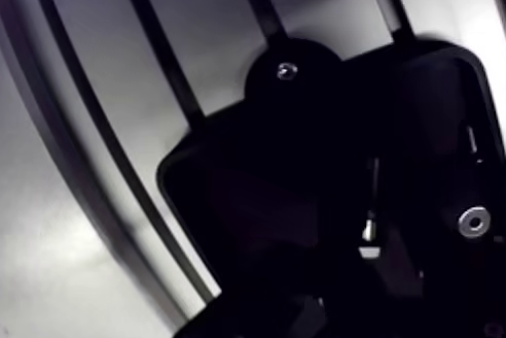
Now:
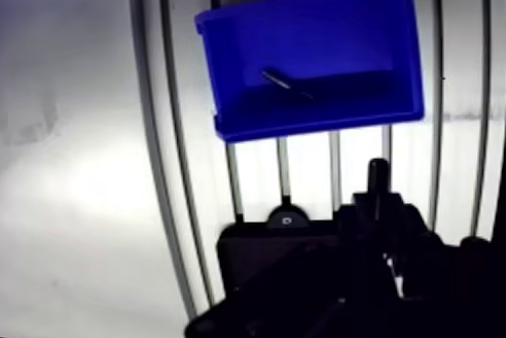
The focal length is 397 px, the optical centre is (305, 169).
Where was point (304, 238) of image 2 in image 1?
[345, 104]
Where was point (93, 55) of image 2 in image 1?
out of view
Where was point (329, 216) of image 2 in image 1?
[387, 40]
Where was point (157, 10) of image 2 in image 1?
out of view
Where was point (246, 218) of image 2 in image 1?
[206, 110]
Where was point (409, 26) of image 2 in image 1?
out of view
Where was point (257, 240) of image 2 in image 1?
[243, 148]
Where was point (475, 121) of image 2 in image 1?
out of view
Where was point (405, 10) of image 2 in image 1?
out of view
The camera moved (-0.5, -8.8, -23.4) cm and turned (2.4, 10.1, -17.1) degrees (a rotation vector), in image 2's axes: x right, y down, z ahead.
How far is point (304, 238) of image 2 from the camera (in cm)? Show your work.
In image 1: (345, 104)
Lens distortion: small
With the camera's turn undone = (345, 104) rotated by (-2.4, -10.1, 17.1) degrees = (291, 125)
Disparity in y = 125 - 238 = -113 px
Pixels from centre = 125 - 169 = -44 px
Depth = (focal length * move down - pixels from centre * move ahead) / disparity = (397 * (-8.8) - (-44) * (-23.4)) / (-113) = (-3493.6 - 1029.6) / (-113) = -4523.2 / (-113) = 40.0 cm
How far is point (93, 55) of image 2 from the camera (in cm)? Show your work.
In image 1: out of view, so can't triangulate
Estimated depth ~ 33.5 cm
